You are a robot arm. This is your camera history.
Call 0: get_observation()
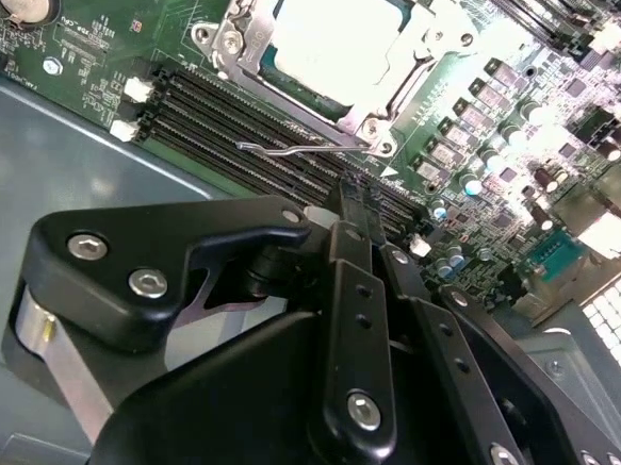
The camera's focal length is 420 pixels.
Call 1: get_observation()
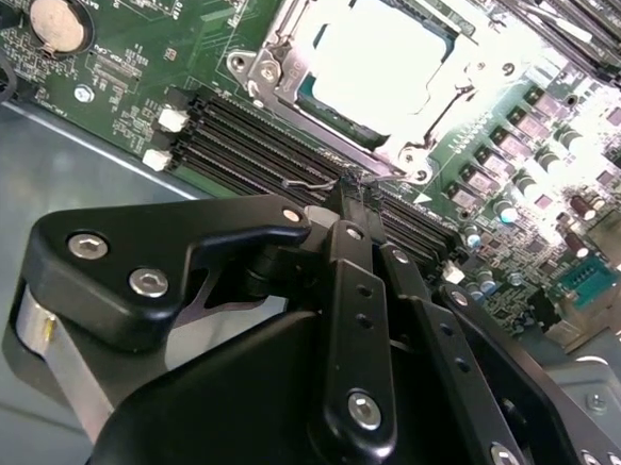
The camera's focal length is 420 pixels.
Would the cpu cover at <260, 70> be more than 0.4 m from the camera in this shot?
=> No.
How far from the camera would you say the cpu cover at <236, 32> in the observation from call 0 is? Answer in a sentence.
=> The distance between the lens and the cpu cover at <236, 32> in the observation from call 0 is 0.170 m.
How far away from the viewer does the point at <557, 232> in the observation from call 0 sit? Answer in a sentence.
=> The point at <557, 232> in the observation from call 0 appears at a camera distance of 0.216 m.
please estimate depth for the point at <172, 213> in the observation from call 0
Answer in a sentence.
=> The distance between the lens and the point at <172, 213> in the observation from call 0 is 0.092 m.
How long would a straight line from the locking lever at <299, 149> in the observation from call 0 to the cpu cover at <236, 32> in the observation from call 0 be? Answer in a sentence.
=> As the crow flies, the locking lever at <299, 149> in the observation from call 0 to the cpu cover at <236, 32> in the observation from call 0 is 0.056 m.
